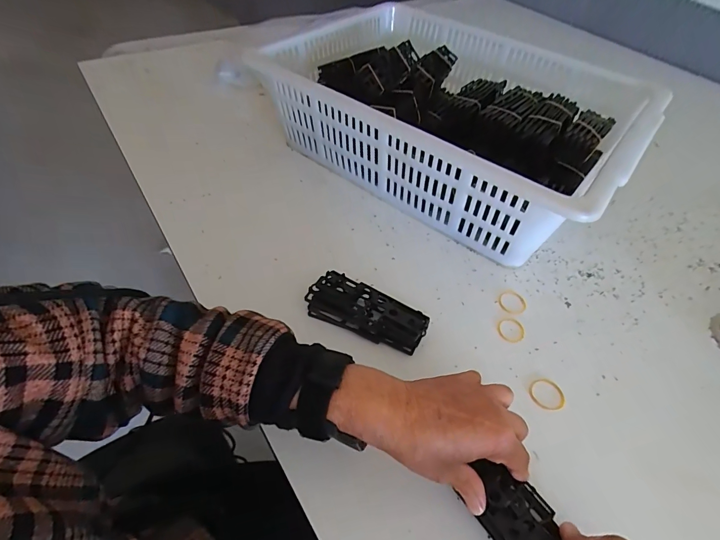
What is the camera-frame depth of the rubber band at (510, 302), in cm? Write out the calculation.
Edges: (497, 302), (526, 302)
Real size across the view ≈ 3.3 cm
Apparent size = 526 - 497 = 29 px
Focal length ≈ 380 px
Depth = focal length × real size / apparent size = 380 × 3.3 / 29 = 43.2 cm
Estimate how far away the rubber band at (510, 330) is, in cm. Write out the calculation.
Edges: (496, 330), (524, 330)
Real size across the view ≈ 3.0 cm
Apparent size = 524 - 496 = 28 px
Depth = focal length × real size / apparent size = 380 × 3.0 / 28 = 40.7 cm
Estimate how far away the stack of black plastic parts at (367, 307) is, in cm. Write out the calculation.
Edges: (308, 288), (424, 335)
Real size across the view ≈ 13.4 cm
Apparent size = √((424 - 308)² + (335 - 288)²) = 125 px
Depth = focal length × real size / apparent size = 380 × 13.4 / 125 = 40.7 cm
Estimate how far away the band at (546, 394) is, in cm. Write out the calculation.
Edges: (529, 394), (564, 394)
Real size across the view ≈ 3.4 cm
Apparent size = 564 - 529 = 35 px
Depth = focal length × real size / apparent size = 380 × 3.4 / 35 = 36.9 cm
